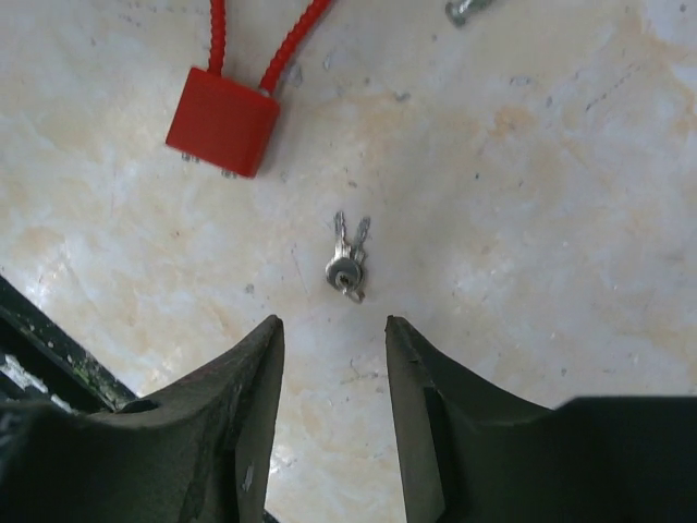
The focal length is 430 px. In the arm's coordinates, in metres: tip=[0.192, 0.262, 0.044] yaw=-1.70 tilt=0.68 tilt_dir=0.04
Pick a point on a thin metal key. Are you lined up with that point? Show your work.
Thin metal key: pixel (344, 271)
Spot straight below the gripper: (350, 295)
Gap right in the image ≈ -0.002 m
Gap up in the image ≈ 0.011 m
Image right, in the arm's axes = (cos(yaw), sin(yaw)) = (cos(-1.70), sin(-1.70)) = (-0.129, -0.992)
Image up, in the arm's axes = (-sin(yaw), cos(yaw)) = (0.992, -0.129)
Move = gap right × image right + gap up × image up = -0.002 × (-0.129, -0.992) + 0.011 × (0.992, -0.129) = (0.011, 0.001) m
Target = tip + move = (0.192, 0.262) + (0.011, 0.001) = (0.203, 0.263) m
Length of the move = √(0.011² + 0.001²) = 0.011 m
Lined up (within 0.02 m)? 0.011 < 0.02, so yes
